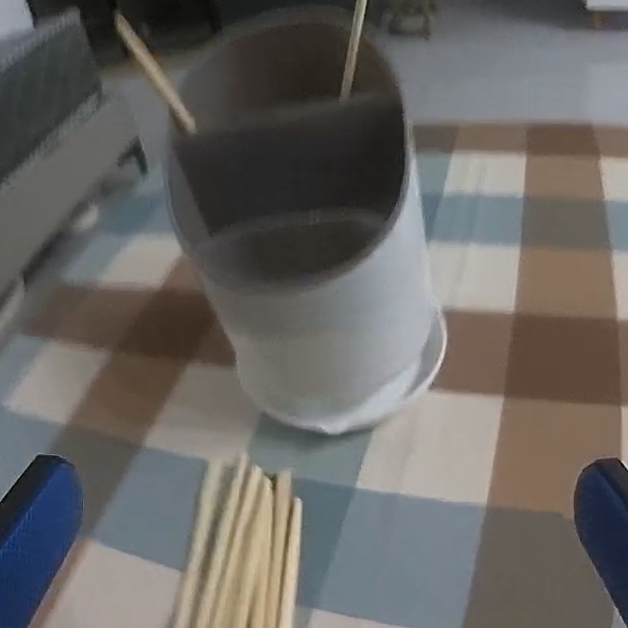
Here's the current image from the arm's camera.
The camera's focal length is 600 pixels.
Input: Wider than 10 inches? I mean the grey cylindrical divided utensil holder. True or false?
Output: False.
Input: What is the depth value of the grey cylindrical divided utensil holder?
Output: 9.7 inches.
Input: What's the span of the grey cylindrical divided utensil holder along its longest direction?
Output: 8.2 inches.
